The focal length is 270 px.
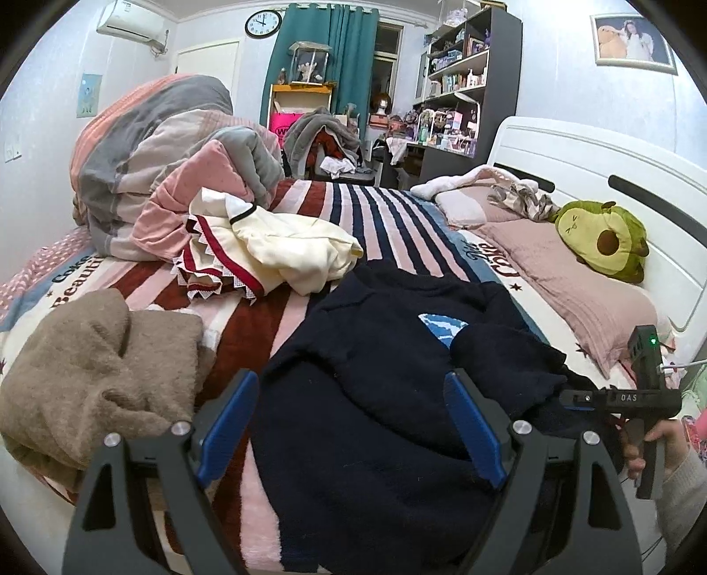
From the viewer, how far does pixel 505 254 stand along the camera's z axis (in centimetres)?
73.6

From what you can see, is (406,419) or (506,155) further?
(506,155)

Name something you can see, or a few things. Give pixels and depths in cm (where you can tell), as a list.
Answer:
- avocado plush (605, 239)
- rolled duvet (154, 155): 40.9 cm
- white headboard (618, 168)
- tan sweater (88, 381)
- dark navy sweater (375, 376): 29.5 cm
- pink pillow (561, 274): 54.6 cm

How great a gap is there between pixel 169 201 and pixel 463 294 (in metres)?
0.596

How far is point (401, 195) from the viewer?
1276mm

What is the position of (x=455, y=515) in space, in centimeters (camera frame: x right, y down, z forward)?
(9.1, 19.1, 16.8)

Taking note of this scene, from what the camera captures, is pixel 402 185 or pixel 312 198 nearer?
pixel 312 198

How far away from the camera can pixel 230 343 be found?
324mm

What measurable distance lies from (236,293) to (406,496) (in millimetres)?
374

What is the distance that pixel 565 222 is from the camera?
69.7 cm

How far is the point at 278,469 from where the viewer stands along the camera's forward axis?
0.198 meters

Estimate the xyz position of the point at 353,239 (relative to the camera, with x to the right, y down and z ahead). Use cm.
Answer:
(0.4, -11.7, 53.1)

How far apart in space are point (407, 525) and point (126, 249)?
2.196 ft

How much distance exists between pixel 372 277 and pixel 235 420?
0.422m

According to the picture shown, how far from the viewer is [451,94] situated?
1.607 m

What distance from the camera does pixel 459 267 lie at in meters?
0.641

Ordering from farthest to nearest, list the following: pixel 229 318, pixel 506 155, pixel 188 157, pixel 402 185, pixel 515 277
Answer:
pixel 402 185, pixel 506 155, pixel 515 277, pixel 188 157, pixel 229 318

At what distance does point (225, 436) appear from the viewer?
0.075 metres
